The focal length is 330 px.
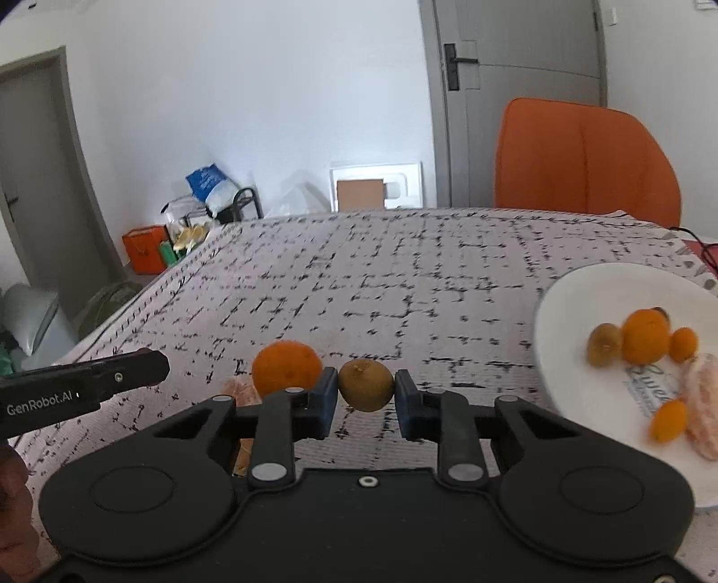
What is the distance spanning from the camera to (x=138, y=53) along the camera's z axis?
134.0cm

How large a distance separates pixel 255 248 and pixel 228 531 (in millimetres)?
404

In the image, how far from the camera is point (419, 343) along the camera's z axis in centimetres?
23.0

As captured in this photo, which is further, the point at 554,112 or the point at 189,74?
the point at 189,74

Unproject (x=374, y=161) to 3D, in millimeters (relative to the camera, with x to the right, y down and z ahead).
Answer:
(25, -679, 1598)

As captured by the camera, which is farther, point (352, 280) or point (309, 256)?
point (309, 256)

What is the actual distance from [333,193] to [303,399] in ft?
5.599

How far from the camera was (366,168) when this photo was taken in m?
1.607

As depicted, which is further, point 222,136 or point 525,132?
point 222,136

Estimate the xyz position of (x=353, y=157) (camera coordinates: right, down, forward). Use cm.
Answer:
(-7.9, -70.5, 160.4)

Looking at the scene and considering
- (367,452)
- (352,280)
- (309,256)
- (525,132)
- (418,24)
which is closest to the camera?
(367,452)

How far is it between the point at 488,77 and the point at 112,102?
2438 millimetres

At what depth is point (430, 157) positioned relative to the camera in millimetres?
1526

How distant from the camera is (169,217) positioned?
5.748 feet

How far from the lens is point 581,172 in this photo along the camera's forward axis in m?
0.581

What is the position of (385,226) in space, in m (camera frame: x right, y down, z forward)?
(0.021, -0.086, 0.413)

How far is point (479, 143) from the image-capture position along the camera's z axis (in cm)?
142.3

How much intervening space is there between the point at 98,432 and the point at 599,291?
39.8 centimetres

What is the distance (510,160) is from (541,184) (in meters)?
0.084

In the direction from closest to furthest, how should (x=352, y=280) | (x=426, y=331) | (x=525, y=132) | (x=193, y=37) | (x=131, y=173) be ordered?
1. (x=426, y=331)
2. (x=352, y=280)
3. (x=525, y=132)
4. (x=193, y=37)
5. (x=131, y=173)

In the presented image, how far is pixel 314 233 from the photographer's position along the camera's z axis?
422 millimetres

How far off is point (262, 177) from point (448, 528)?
1966 mm

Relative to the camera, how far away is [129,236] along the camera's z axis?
203.2 cm
